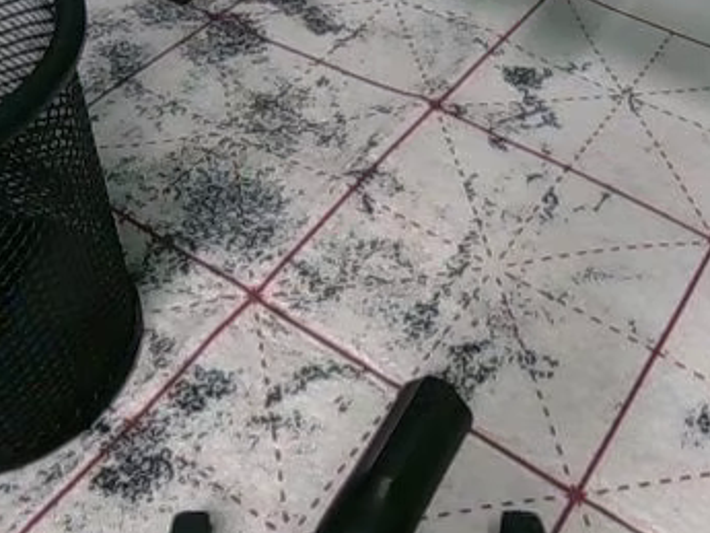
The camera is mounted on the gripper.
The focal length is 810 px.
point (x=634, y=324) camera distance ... 22.9 centimetres
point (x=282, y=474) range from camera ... 19.5 centimetres
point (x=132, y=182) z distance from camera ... 25.6 centimetres
